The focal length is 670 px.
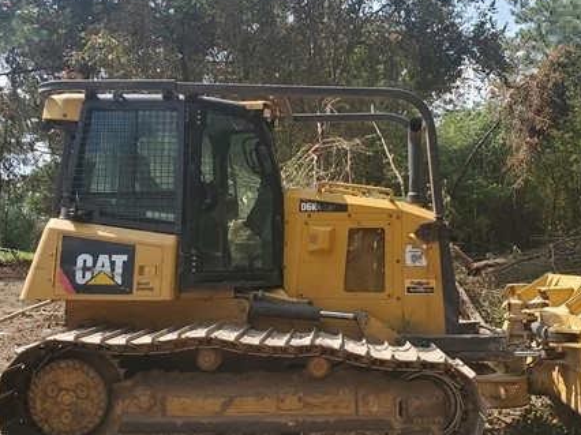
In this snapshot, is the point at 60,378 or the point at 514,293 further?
the point at 514,293

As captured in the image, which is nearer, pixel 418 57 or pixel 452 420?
pixel 452 420

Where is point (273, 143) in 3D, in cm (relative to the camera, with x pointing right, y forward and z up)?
(-13, 542, 59)

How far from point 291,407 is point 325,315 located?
0.72 meters

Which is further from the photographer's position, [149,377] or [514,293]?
[514,293]

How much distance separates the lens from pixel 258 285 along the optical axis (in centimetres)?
510

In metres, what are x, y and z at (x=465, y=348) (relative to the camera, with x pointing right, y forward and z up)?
(1.30, 4.94, -0.97)

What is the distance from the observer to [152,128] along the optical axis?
4972mm

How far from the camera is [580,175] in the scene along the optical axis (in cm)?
1840

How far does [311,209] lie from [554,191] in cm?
1586

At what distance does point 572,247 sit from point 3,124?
57.7 ft

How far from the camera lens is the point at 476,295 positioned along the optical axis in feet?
31.8

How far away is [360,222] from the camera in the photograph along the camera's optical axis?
17.0 feet

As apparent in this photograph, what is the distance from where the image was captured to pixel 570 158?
18432 mm

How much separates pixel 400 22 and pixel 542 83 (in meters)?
4.04

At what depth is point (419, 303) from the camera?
5.11 meters

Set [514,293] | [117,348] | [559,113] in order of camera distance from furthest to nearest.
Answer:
[559,113], [514,293], [117,348]

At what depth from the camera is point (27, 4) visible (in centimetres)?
1810

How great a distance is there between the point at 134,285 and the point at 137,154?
959mm

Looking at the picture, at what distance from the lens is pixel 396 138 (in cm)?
1542

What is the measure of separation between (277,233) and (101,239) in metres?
1.29

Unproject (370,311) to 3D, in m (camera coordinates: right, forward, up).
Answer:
(0.62, 5.16, -0.72)

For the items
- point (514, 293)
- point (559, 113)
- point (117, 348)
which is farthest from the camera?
point (559, 113)
